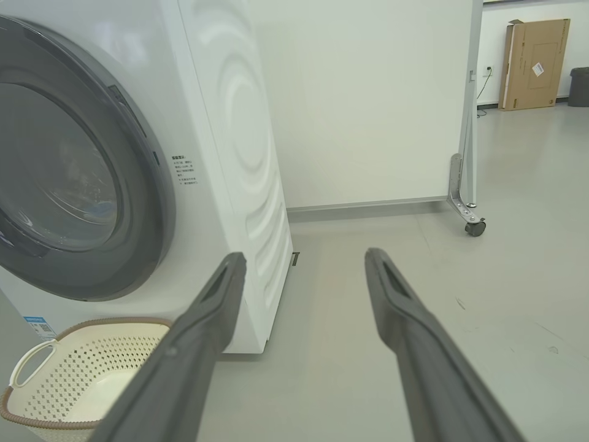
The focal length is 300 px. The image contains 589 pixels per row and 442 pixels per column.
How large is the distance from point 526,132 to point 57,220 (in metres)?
2.48

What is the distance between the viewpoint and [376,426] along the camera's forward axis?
19.57 inches

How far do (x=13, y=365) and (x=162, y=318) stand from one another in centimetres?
49.4

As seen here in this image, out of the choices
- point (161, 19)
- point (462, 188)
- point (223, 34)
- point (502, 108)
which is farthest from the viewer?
point (502, 108)

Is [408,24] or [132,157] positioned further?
[408,24]

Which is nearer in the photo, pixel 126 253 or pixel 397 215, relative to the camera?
pixel 126 253

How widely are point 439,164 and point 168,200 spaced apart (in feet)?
3.05

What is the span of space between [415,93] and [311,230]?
591mm

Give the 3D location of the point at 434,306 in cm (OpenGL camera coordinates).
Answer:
(34.0, -20.7, -72.1)

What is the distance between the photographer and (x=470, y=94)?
938 mm

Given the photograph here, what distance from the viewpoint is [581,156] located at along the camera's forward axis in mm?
1409

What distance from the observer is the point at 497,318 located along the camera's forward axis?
65.4cm

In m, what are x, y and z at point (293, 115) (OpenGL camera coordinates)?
(-0.004, 0.356, -1.014)

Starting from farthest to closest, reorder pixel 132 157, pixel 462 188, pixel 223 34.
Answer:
pixel 462 188 > pixel 223 34 > pixel 132 157

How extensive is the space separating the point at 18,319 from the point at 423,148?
140.8cm

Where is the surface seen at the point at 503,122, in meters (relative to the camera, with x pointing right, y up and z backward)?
(1.635, 0.773, -2.271)

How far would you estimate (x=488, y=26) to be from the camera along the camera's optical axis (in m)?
2.58

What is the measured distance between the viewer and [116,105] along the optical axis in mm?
391

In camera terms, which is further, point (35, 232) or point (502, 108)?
point (502, 108)

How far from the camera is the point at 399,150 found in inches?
40.77

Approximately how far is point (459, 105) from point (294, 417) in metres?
0.99

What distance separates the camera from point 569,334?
0.58m

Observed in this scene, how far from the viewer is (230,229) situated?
514 mm
